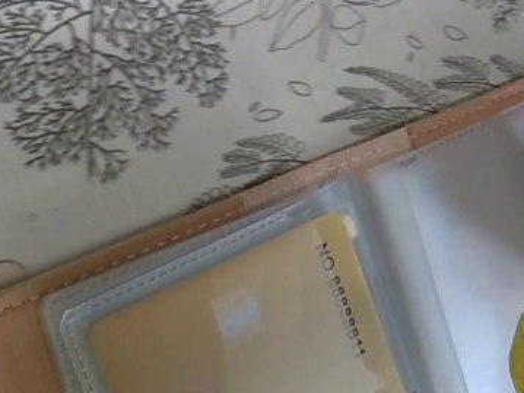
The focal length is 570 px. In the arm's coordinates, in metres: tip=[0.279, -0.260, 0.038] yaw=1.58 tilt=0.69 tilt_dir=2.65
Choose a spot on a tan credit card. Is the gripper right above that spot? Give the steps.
Tan credit card: at (251, 376)
Spot straight below the gripper: (207, 334)
Offset right in the picture ≈ 0.009 m
Offset up in the picture ≈ -0.008 m
Picture right, in the arm's axes = (cos(yaw), sin(yaw)) = (cos(1.58), sin(1.58)) = (-0.009, 1.000)
Picture up, in the arm's axes = (-sin(yaw), cos(yaw)) = (-1.000, -0.009)
Move = offset right * picture right + offset up * picture up = 0.009 * (-0.009, 1.000) + (-0.008) * (-1.000, -0.009) = (0.008, 0.009) m
New position = tip + move = (0.279, -0.260) + (0.008, 0.009) = (0.287, -0.251) m
Length of the move = sqrt(0.008^2 + 0.009^2) = 0.012 m
Lined up (within 0.02 m)? 0.012 < 0.02, so yes
